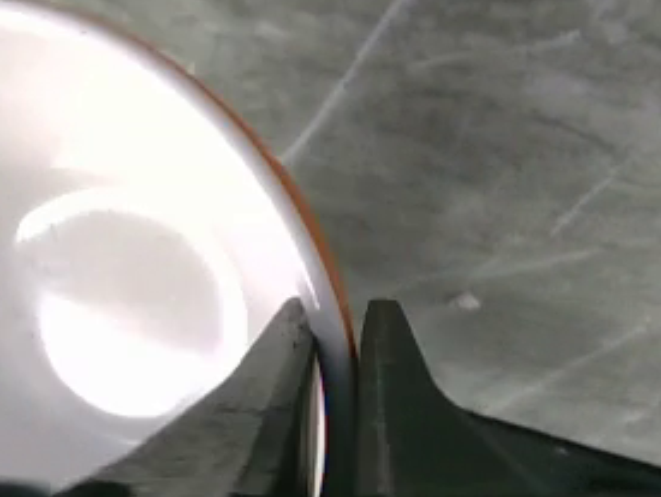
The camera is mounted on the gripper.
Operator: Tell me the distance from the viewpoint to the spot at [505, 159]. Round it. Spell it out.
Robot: Twenty-six centimetres.
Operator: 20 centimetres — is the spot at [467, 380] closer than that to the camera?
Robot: Nope.
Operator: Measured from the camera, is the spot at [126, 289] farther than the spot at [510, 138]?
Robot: Nope.
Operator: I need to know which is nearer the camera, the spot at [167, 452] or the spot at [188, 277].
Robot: The spot at [167, 452].
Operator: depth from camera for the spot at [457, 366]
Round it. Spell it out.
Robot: Thirty-five centimetres.
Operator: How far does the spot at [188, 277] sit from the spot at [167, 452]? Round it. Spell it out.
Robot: Nine centimetres.
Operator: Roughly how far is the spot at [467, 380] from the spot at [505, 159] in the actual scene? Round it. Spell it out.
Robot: Twelve centimetres.
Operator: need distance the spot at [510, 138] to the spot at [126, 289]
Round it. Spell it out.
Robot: Twelve centimetres.
